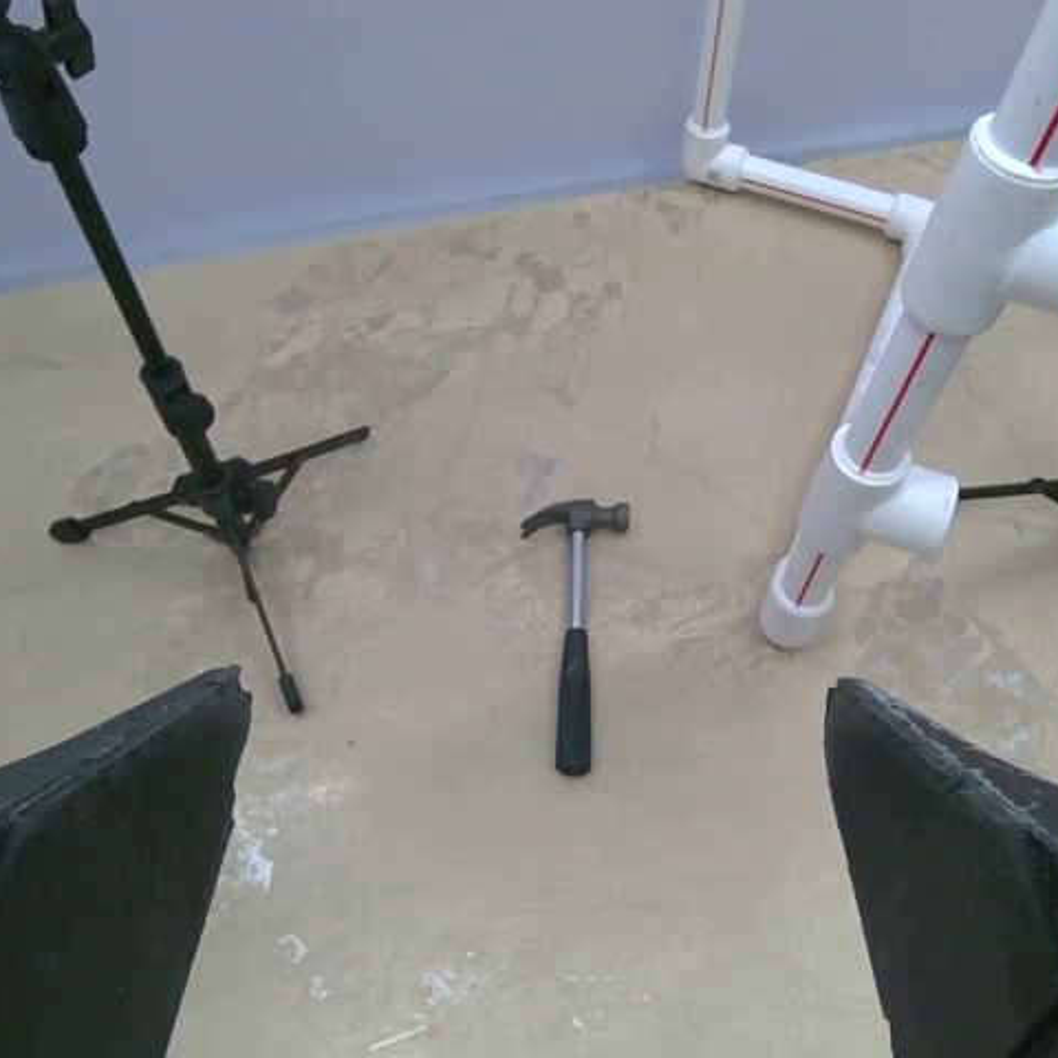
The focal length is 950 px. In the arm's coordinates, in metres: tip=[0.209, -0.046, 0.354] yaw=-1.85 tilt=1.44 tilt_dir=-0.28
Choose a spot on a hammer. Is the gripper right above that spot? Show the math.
Hammer: at (583, 516)
Where the gripper would land: (549, 1011)
Error right in the image ≈ 0.014 m
Error up in the image ≈ 0.264 m
Image right, in the arm's axes = (cos(yaw), sin(yaw)) = (cos(-1.85), sin(-1.85)) = (-0.276, -0.961)
Image up, in the arm's axes = (-sin(yaw), cos(yaw)) = (0.961, -0.276)
Move = error right × image right + error up × image up = 0.014 × (-0.276, -0.961) + 0.264 × (0.961, -0.276) = (0.250, -0.086) m
Target = tip + move = (0.209, -0.046) + (0.250, -0.086) = (0.459, -0.132) m
Distance to move = √(0.250² + (-0.086)²) = 0.264 m
Lined up (within 0.02 m)? 0.264 ≥ 0.02, so no
